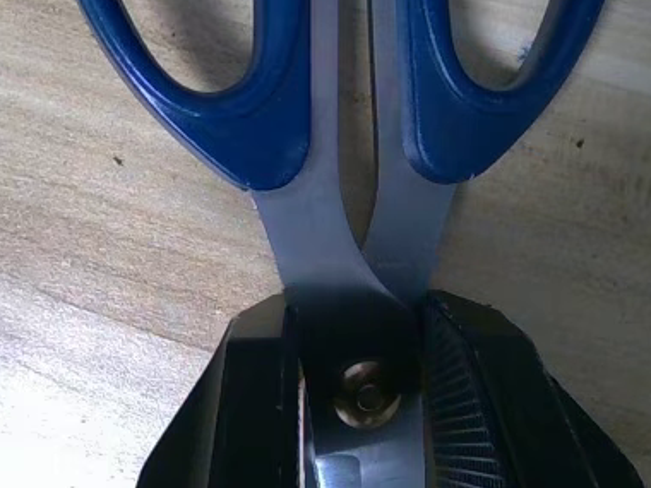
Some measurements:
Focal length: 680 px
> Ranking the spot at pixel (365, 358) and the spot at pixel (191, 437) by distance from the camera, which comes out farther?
The spot at pixel (365, 358)
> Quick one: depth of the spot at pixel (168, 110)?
87 millimeters
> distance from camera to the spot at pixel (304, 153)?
89 millimeters
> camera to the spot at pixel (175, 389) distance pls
107 millimeters
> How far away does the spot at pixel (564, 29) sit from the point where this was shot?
98 millimeters
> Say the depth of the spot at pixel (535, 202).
111 millimeters
